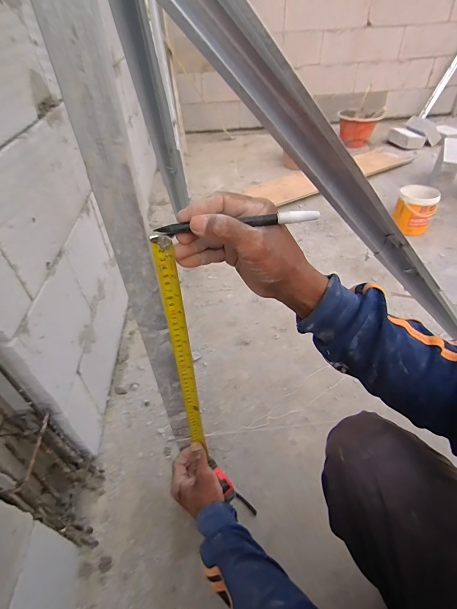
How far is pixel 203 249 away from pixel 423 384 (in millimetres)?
253

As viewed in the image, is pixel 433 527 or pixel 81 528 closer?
pixel 433 527

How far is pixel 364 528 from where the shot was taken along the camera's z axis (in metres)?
0.354

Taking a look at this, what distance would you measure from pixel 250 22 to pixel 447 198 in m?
1.910

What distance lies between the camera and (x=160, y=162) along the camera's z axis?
2.163 ft

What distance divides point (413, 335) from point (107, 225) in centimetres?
31.0

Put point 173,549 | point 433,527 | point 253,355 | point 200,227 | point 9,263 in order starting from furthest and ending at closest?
point 253,355 → point 173,549 → point 9,263 → point 433,527 → point 200,227

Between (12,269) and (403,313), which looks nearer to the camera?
(12,269)

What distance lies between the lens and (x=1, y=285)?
45.4 centimetres

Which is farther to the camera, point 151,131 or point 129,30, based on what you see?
point 151,131

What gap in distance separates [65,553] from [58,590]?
0.051m

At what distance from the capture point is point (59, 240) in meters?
0.639

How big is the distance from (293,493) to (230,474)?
138 mm

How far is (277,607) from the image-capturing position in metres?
0.350

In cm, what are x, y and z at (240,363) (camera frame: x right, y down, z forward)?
(3.6, 17.4, 95.3)

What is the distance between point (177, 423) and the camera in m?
0.524

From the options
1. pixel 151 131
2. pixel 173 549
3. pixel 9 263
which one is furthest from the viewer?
pixel 173 549

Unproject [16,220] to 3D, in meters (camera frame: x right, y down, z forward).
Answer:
(-0.337, -0.134, 0.507)

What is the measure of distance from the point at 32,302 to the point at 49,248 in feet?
0.425

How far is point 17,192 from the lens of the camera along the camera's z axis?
1.689 feet

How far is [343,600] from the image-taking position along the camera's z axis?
22.66 inches

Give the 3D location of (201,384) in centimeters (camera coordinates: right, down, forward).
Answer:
(-7.5, 22.0, 89.3)

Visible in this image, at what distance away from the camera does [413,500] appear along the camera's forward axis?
0.334m
